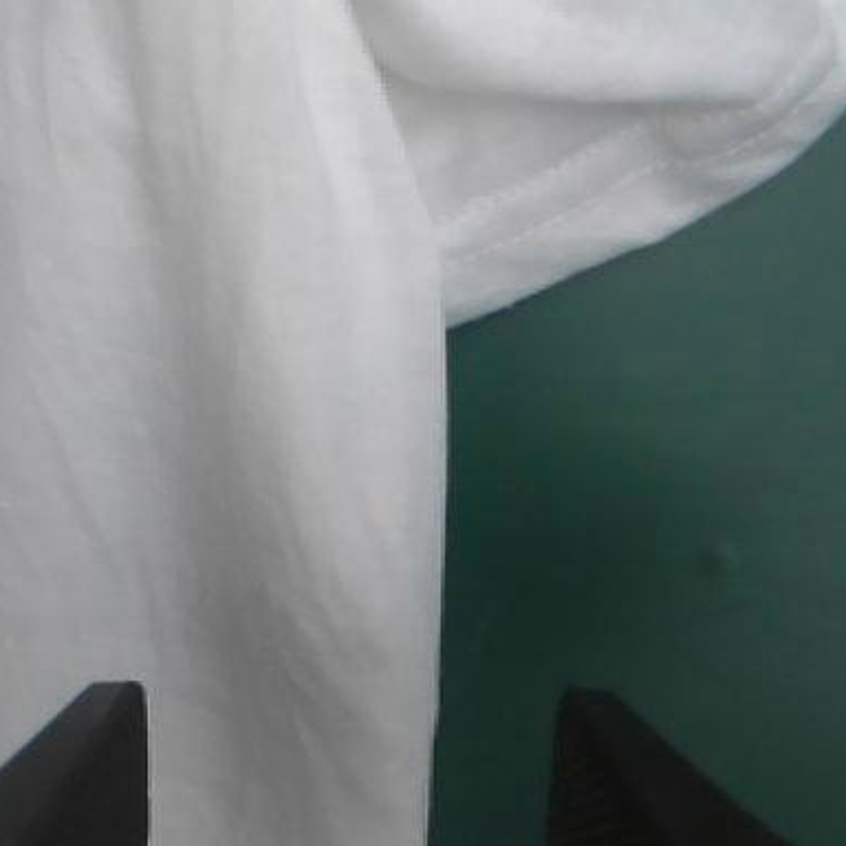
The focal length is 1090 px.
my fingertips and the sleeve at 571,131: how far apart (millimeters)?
94 mm
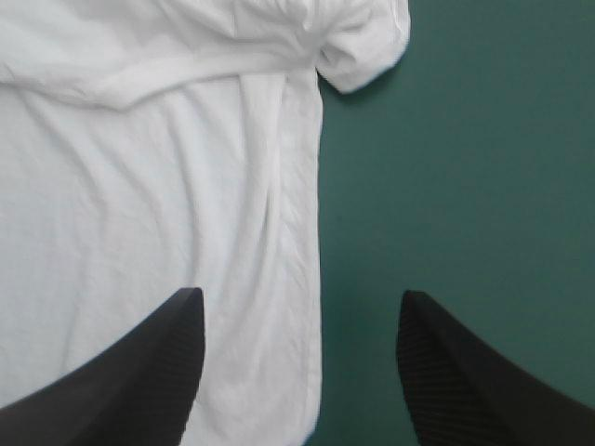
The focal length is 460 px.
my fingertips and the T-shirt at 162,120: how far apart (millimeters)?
294 mm
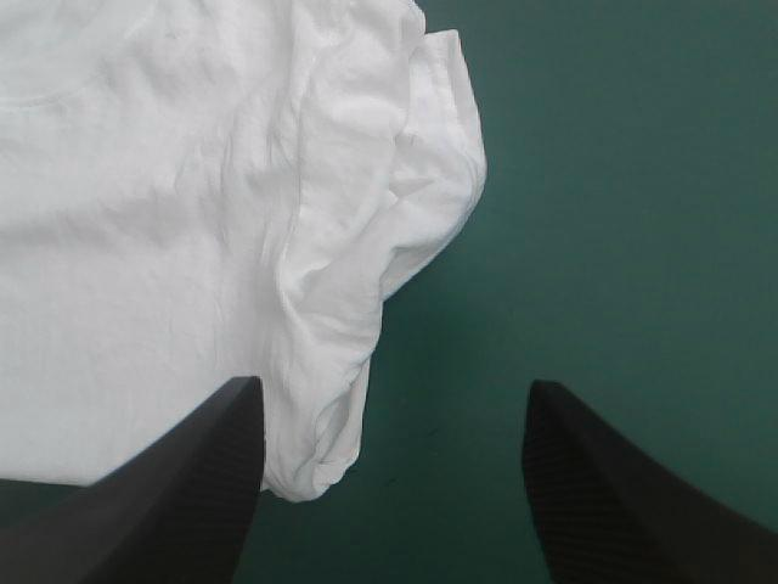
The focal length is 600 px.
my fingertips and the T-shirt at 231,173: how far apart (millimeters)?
198 mm
